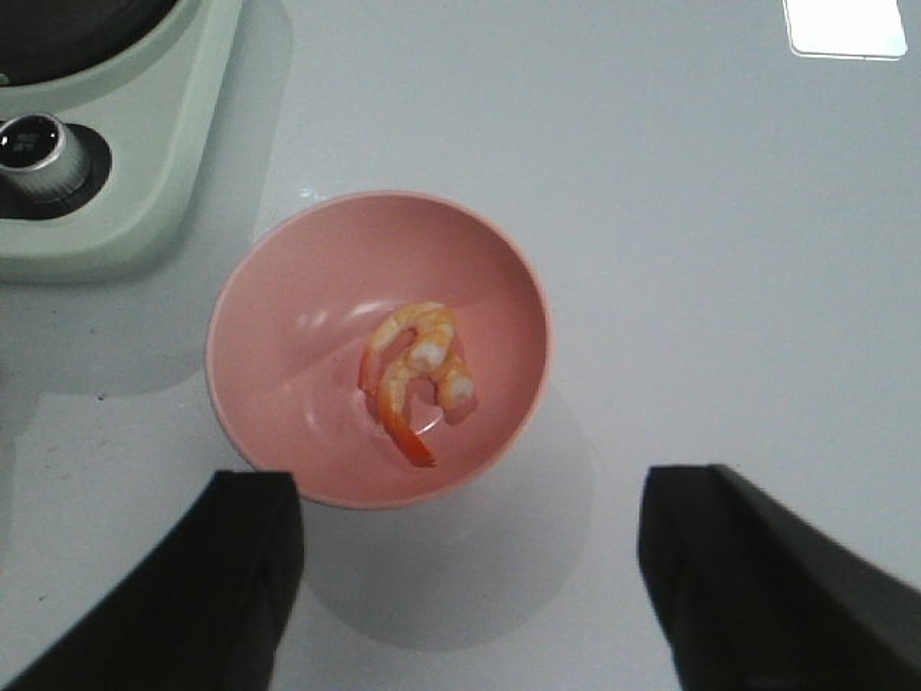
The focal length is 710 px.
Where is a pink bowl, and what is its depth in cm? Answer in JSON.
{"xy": [302, 303], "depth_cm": 31.9}
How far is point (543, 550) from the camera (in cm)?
30.1
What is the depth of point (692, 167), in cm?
38.9
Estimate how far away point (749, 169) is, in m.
0.389
